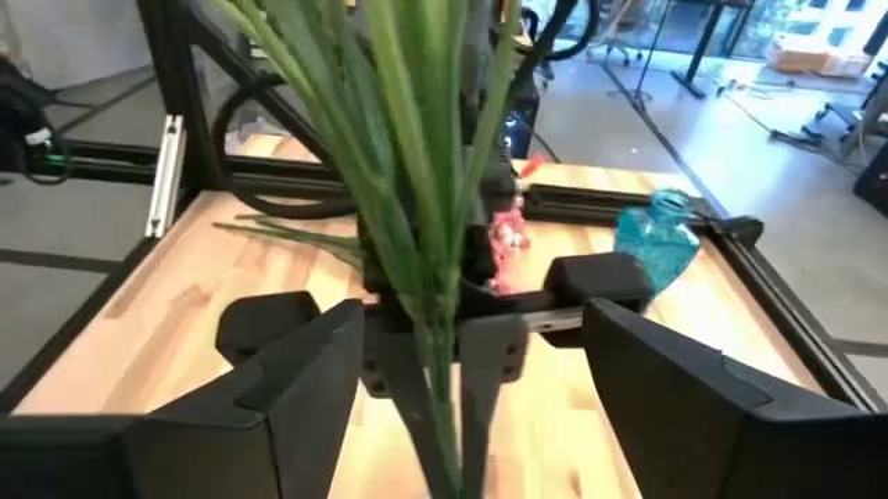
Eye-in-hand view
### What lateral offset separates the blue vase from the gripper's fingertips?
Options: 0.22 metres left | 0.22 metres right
0.22 metres right

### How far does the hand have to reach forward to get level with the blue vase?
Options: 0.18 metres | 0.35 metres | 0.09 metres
0.35 metres

